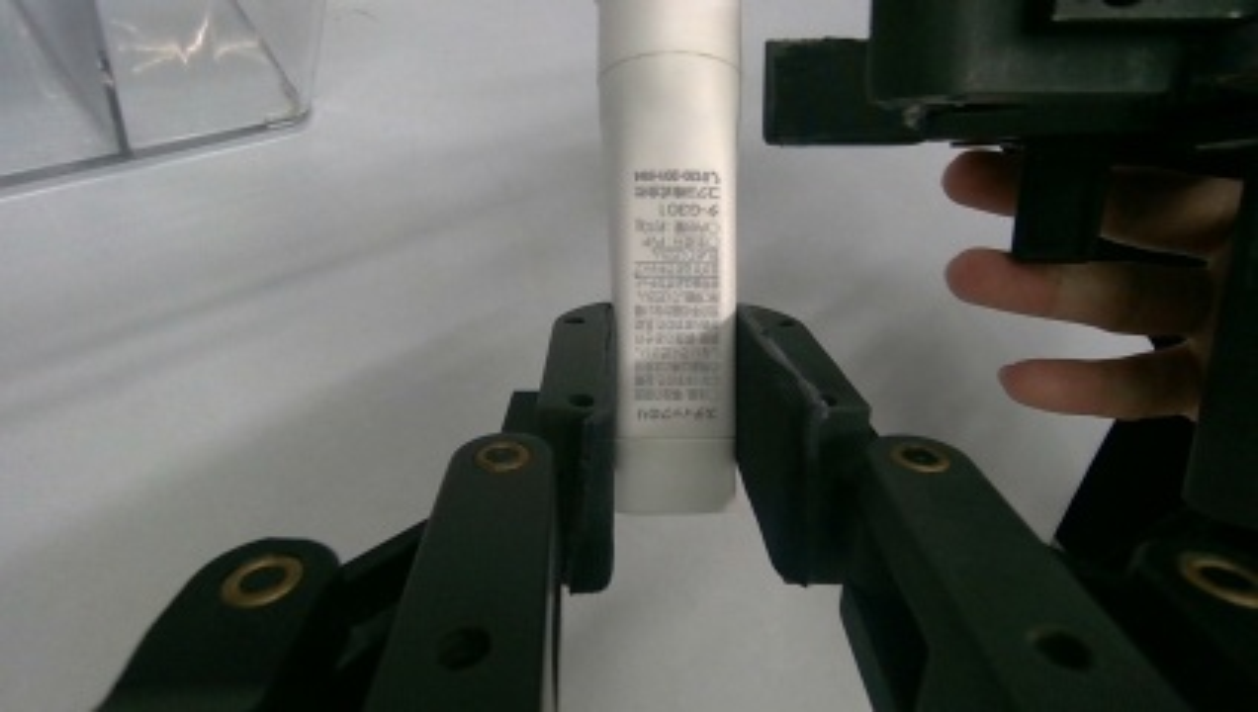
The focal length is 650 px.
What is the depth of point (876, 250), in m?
0.267
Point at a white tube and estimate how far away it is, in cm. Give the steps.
Position in the image: (669, 40)
Edges: (612, 256), (734, 256)
Size in the image = 734 − 612 = 122 px
Actual size ≈ 1.9 cm
Depth = focal length × actual size / size in the image = 650 × 1.9 / 122 = 10.1 cm
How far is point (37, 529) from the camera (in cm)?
10.6
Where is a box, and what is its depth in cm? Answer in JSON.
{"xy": [137, 78], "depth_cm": 14.4}
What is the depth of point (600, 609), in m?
0.149
